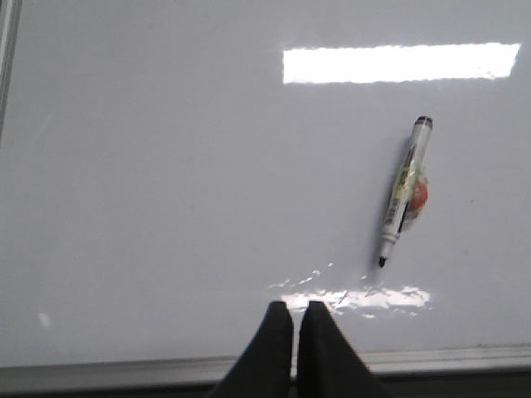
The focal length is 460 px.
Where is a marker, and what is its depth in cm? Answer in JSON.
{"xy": [405, 183], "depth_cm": 36.8}
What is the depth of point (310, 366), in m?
0.087
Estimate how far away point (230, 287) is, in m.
0.358
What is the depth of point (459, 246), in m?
0.383
